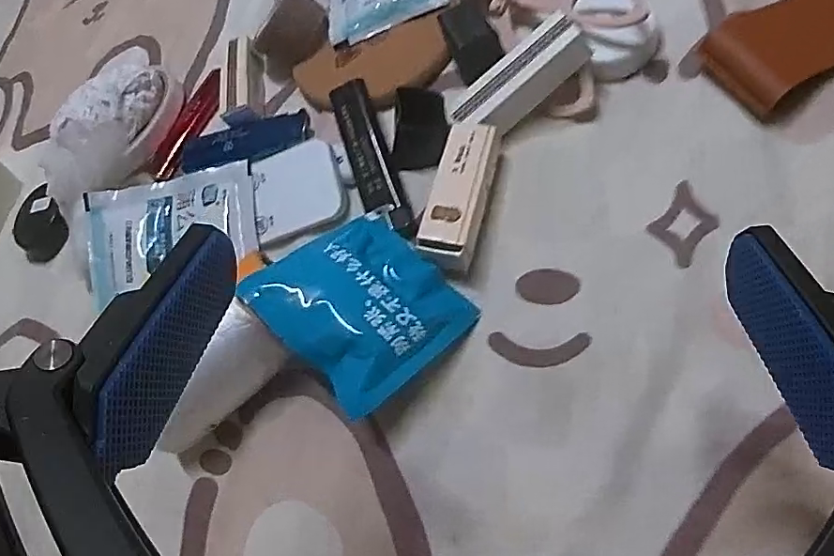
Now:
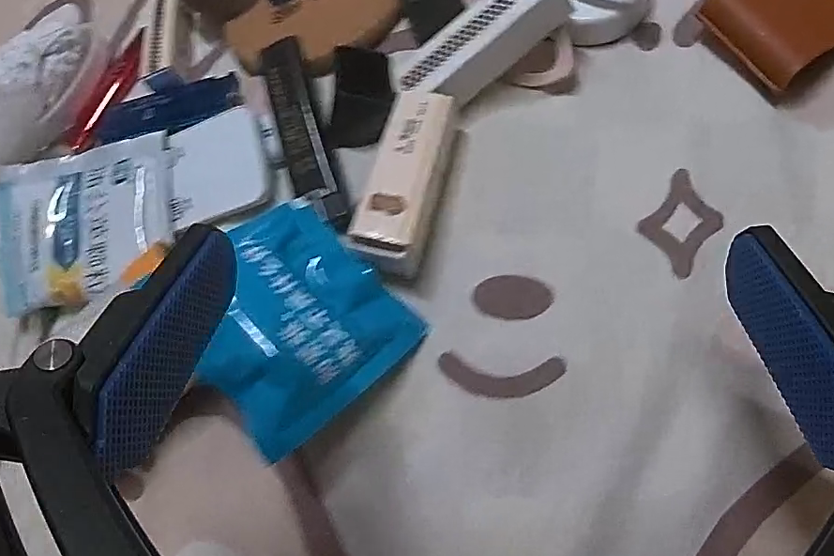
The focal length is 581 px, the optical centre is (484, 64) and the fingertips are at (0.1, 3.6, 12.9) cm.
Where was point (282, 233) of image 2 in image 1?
[360, 239]
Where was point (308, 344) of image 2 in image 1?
[385, 324]
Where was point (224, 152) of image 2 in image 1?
[302, 176]
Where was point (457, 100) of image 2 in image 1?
[499, 130]
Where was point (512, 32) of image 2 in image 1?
[544, 72]
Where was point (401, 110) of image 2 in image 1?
[454, 139]
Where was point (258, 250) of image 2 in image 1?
[341, 253]
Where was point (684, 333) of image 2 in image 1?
[685, 313]
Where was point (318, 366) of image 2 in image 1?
[394, 341]
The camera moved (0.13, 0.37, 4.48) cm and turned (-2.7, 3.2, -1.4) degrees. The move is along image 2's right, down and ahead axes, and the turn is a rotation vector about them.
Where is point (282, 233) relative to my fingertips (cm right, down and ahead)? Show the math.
Match in image 1: (360, 239)
Lens distortion: too large to triangulate
Depth: about 16.3 cm
Right of the camera: about -6.1 cm
Down from the camera: about 5.1 cm
From the fingertips = (right, down, depth) - fingertips = (-6.1, 5.1, 16.3) - (0.1, 3.6, 12.9) = (-6.2, 1.5, 3.4) cm
Between the fingers? no
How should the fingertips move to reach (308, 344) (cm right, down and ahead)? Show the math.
Match in image 1: (385, 324)
Lens distortion: too large to triangulate
Depth: about 13.7 cm
Right of the camera: about -4.7 cm
Down from the camera: about 7.5 cm
From the fingertips = (right, down, depth) - fingertips = (-4.7, 7.5, 13.7) - (0.1, 3.6, 12.9) = (-4.8, 3.9, 0.8) cm
Between the fingers? no
